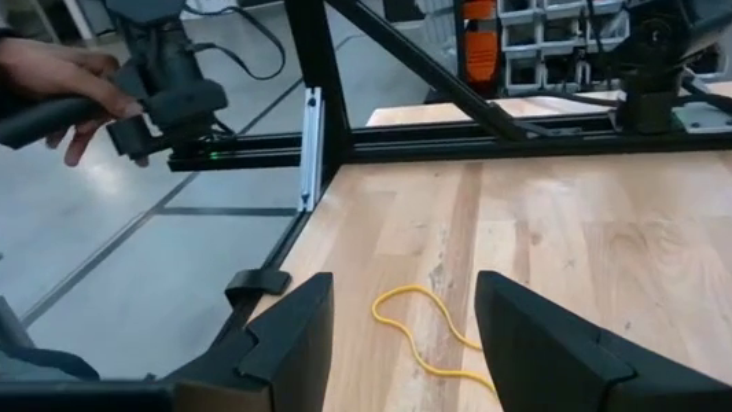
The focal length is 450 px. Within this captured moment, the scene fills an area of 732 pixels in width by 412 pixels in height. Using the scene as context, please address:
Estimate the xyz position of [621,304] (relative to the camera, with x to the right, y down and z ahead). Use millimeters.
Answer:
(188, 72, 327)

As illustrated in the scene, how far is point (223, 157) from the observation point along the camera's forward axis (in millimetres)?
654

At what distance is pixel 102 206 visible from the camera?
2.58 m

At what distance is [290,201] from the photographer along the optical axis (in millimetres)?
2227

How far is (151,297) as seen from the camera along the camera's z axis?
177.5 centimetres

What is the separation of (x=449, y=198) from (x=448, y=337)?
18.9 cm

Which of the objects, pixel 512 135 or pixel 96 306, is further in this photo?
pixel 96 306

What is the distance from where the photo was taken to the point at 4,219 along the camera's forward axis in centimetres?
266.5

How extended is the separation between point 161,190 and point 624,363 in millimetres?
2842

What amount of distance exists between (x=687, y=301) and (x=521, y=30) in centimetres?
190.6

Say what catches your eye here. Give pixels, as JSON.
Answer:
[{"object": "yellow band", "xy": [425, 364]}]

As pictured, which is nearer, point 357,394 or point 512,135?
point 357,394

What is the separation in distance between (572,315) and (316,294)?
48 mm

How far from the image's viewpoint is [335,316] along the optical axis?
1.207 ft

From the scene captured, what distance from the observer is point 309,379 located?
78mm

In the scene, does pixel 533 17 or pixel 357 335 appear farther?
pixel 533 17

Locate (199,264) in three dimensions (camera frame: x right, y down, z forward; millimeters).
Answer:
(-719, 252, 1906)

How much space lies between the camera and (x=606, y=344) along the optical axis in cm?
6.8
